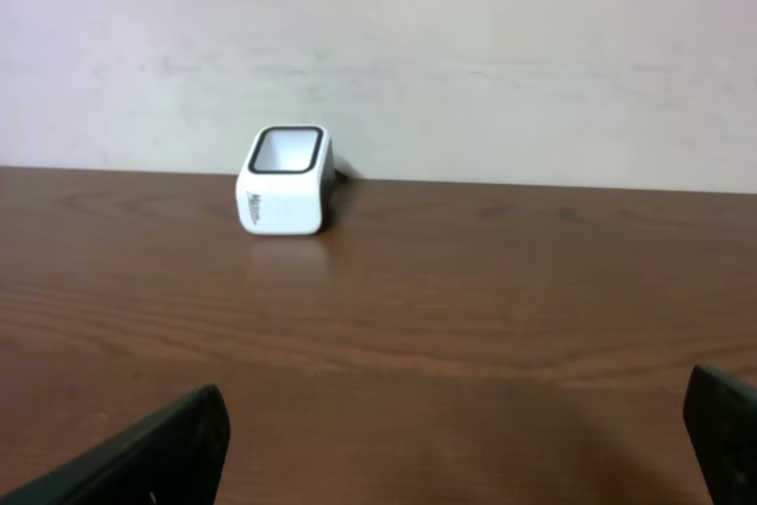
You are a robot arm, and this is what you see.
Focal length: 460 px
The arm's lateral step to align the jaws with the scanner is 164 millimeters left.
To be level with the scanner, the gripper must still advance 375 millimeters.
